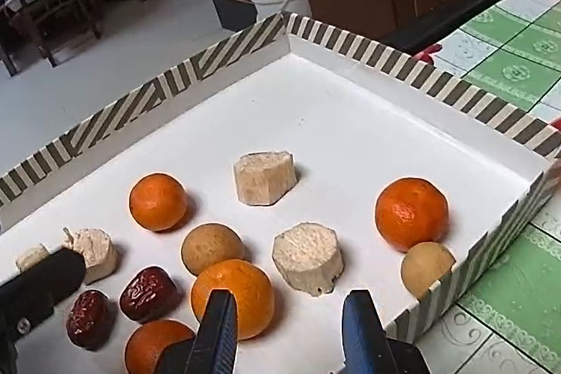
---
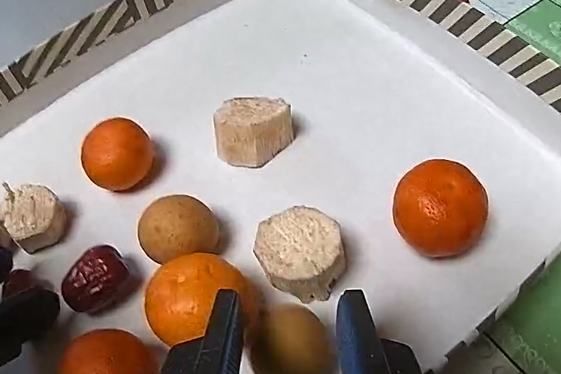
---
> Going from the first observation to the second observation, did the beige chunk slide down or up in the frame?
up
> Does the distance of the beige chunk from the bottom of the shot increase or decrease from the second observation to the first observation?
decrease
